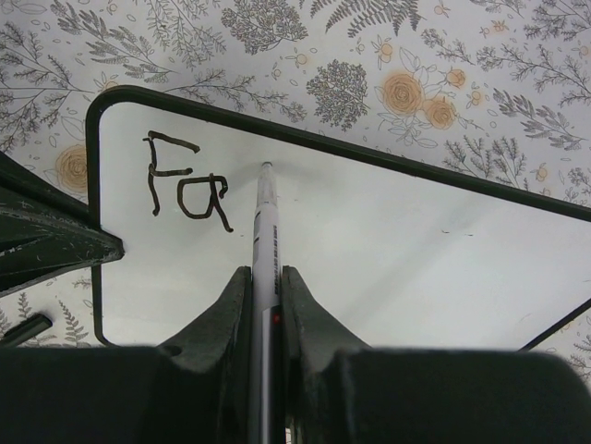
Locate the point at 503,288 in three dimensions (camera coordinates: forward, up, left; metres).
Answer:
(0.245, -0.039, -0.123)

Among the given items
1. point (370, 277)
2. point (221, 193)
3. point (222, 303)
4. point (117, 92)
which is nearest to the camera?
point (222, 303)

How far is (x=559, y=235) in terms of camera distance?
216 mm

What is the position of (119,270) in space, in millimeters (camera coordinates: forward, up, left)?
(227, -28, 103)

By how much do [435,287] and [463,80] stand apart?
9.32 inches

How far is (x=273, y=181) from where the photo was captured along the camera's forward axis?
0.174 metres

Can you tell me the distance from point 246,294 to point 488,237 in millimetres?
157

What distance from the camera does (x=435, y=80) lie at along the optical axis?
0.382 metres

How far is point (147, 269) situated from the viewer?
22.7 cm

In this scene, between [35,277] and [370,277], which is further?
[370,277]

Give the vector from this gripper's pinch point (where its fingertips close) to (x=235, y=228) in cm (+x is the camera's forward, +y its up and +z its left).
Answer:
(5.9, 1.7, 2.1)

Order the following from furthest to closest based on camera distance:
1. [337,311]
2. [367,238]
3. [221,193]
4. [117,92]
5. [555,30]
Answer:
[555,30]
[337,311]
[367,238]
[221,193]
[117,92]

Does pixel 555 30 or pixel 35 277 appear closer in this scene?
pixel 35 277

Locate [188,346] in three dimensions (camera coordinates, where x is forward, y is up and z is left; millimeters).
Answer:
(73, -23, 20)

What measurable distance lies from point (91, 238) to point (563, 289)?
10.66 inches

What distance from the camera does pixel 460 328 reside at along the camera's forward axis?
27.3 centimetres

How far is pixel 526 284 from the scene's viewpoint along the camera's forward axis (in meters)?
0.242

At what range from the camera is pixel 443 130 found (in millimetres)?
382

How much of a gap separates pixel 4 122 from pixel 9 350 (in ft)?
1.152

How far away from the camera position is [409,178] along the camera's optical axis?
0.629 ft

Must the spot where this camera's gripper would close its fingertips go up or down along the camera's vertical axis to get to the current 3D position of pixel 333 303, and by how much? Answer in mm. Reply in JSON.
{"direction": "down", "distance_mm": 32}

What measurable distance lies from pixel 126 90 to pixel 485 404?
16.6 centimetres

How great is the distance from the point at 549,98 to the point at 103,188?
420 mm

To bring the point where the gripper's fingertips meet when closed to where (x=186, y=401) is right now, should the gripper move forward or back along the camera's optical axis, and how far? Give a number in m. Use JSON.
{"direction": "back", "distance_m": 0.101}

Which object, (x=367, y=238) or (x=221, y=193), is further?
(x=367, y=238)

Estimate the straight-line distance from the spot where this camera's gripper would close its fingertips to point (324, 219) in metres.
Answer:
0.067

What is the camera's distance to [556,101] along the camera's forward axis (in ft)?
1.342
